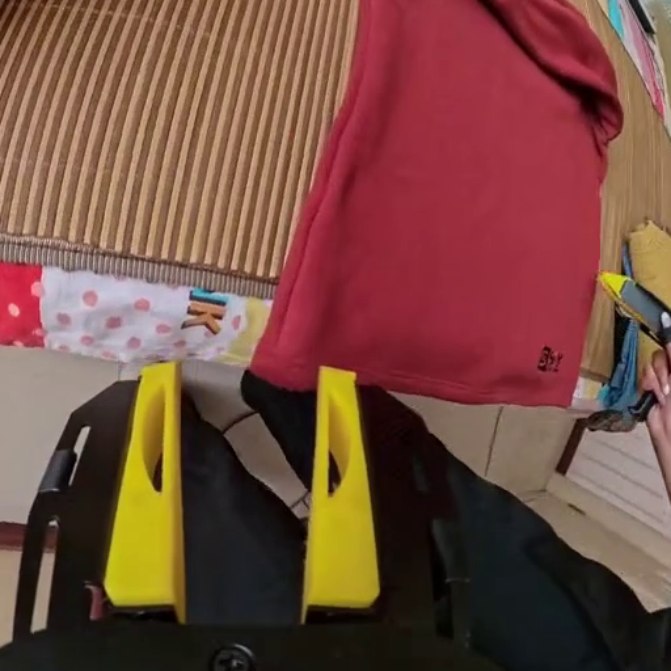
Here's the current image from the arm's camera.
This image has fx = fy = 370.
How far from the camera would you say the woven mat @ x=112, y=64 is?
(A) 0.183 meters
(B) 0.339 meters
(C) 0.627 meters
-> A
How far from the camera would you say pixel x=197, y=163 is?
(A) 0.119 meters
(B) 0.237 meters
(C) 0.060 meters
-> B
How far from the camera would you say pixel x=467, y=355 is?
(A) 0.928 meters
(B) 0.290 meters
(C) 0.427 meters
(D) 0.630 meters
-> C
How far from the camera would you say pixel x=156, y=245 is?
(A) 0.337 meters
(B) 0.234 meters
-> B
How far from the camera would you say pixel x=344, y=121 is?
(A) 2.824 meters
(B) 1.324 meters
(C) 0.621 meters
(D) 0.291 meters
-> D
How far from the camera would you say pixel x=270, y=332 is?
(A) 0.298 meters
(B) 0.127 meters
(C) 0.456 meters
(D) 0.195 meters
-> A
